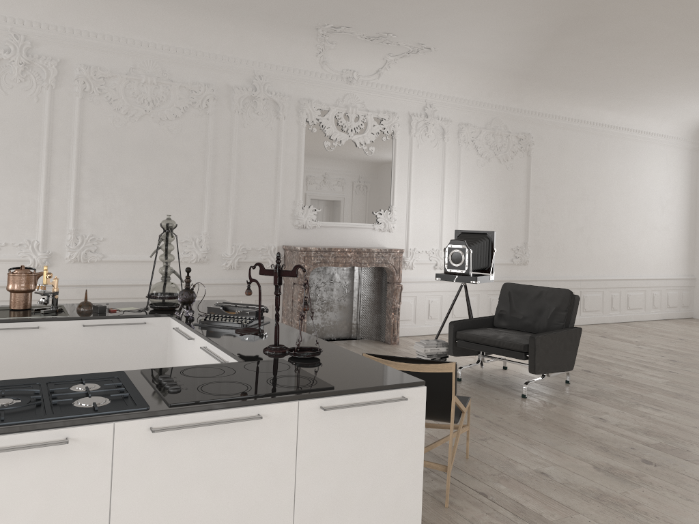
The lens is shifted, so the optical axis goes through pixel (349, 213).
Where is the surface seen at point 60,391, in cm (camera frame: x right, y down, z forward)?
(-102, 63, 213)

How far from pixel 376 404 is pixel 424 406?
26 centimetres

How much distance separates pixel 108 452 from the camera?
1.88 m

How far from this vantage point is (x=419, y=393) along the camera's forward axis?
246 centimetres

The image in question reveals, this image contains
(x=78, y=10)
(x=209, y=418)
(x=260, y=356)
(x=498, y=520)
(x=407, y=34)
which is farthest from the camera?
(x=407, y=34)

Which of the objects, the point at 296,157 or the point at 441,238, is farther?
the point at 441,238

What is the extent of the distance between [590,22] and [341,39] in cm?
286

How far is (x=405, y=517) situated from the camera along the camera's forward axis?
243cm

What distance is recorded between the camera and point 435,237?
8.70 m

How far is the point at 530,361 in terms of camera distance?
548cm

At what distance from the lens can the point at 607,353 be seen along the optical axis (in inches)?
308

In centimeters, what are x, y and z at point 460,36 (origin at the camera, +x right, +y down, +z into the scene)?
(132, -211, 716)

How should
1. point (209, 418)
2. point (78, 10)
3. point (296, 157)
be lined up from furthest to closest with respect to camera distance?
point (296, 157) → point (78, 10) → point (209, 418)

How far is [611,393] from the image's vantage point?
584cm

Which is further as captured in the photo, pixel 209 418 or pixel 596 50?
pixel 596 50

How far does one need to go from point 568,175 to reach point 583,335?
265 cm

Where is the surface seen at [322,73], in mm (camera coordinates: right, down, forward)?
(-347, -1810, 7777)

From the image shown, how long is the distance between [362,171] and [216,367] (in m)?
5.74

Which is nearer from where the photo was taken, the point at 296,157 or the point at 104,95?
the point at 104,95

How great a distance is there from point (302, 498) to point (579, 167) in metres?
9.14

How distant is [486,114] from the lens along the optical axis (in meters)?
9.16

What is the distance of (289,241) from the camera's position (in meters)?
7.58

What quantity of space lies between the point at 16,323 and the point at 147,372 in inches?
63.6
